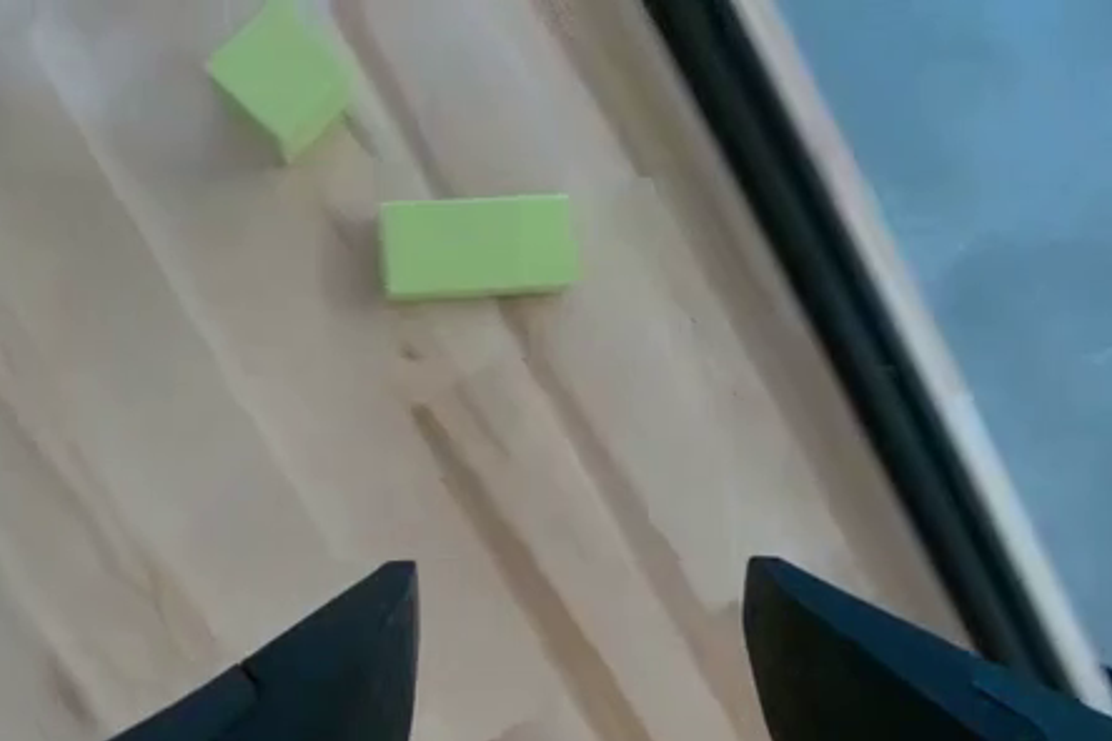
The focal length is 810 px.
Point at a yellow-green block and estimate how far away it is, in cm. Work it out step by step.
Pixel: (484, 246)
Edge pixels: (384, 252), (574, 243)
Apparent span = √((574 − 384)² + (252 − 243)²) = 190 px
Actual span ≈ 6.1 cm
Depth = focal length × actual span ÷ apparent span = 810 × 6.1 ÷ 190 = 26.0 cm
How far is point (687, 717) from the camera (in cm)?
29.5
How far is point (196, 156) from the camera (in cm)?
25.8
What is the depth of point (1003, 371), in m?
1.028
